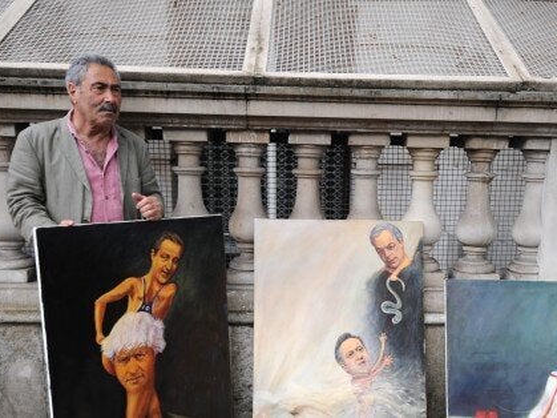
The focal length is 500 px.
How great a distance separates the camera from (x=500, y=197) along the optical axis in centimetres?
333

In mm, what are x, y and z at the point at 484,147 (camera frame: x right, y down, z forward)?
(1060, -319, 2509)

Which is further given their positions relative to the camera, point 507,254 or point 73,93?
point 507,254

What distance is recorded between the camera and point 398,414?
8.21ft

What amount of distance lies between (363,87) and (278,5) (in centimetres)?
87

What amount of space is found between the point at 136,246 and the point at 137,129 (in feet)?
2.01

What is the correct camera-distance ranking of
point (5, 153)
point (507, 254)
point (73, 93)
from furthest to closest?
point (507, 254) > point (5, 153) > point (73, 93)

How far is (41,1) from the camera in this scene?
2.87 meters

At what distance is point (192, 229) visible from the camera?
2.44 metres

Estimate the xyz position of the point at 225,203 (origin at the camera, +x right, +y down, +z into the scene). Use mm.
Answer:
(-349, -40, 3415)

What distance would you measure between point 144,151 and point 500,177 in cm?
237

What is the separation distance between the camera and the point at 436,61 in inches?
98.9

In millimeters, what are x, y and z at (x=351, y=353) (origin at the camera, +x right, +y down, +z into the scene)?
(370, 727, 2517)

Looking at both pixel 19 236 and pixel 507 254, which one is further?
pixel 507 254

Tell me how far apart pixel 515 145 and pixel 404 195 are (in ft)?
3.38

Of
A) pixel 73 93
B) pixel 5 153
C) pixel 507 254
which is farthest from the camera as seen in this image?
pixel 507 254

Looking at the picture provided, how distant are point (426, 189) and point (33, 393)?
2273 mm

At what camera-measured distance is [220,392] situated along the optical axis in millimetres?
2562

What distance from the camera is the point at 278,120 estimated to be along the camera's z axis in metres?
2.49

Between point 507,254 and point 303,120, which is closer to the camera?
point 303,120

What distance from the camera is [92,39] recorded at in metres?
2.65

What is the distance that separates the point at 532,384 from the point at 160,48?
2.57m

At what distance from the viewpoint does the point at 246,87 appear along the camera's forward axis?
2.40m
